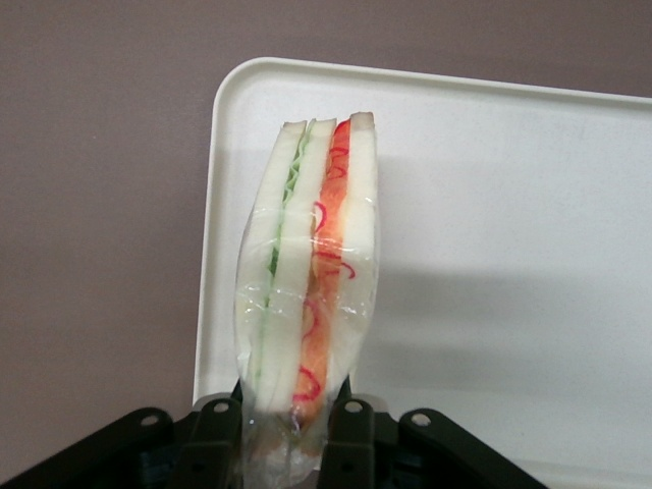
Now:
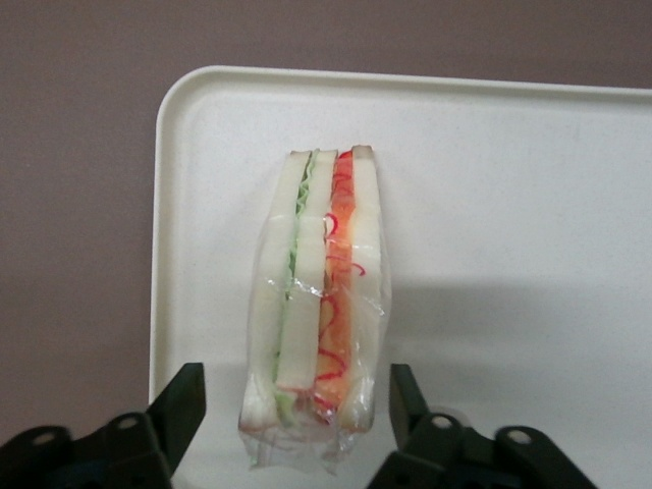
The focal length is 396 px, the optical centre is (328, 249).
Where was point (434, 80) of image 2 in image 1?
[460, 80]
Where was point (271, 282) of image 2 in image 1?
moved
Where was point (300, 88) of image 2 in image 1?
[340, 80]
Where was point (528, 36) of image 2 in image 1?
[546, 43]
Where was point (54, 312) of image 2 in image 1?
[114, 268]
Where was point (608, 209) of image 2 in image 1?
[604, 201]
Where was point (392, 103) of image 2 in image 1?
[421, 98]
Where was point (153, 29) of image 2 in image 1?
[211, 19]
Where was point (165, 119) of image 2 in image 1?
[220, 103]
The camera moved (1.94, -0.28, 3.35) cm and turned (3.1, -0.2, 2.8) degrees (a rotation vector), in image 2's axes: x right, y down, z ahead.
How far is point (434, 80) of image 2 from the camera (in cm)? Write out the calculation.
Match in image 1: (460, 80)
Lens distortion: small
Corrected for the turn = (460, 80) rotated by (-3.1, 0.2, -2.8) degrees = (451, 99)
Parallax in y = 99 - 80 = 19 px
Pixels from centre = 99 - 249 = -150 px
Depth = (focal length * move down - pixels from centre * move ahead) / parallax = (396 * (-0.28) - (-150) * 3.35) / 19 = (-110.88 - (-502.5)) / 19 = 391.62 / 19 = 20.6 cm
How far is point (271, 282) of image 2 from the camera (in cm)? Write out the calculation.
Match in image 1: it moved, so can't triangulate
Depth ≈ 15.7 cm
